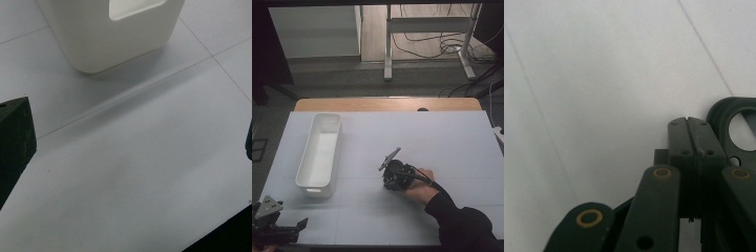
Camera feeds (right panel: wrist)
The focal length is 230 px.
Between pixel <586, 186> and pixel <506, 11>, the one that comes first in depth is pixel <586, 186>.
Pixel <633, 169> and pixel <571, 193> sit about 3.3 cm from each other.
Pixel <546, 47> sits 13.1 cm from the camera.
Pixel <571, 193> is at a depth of 11.7 cm.
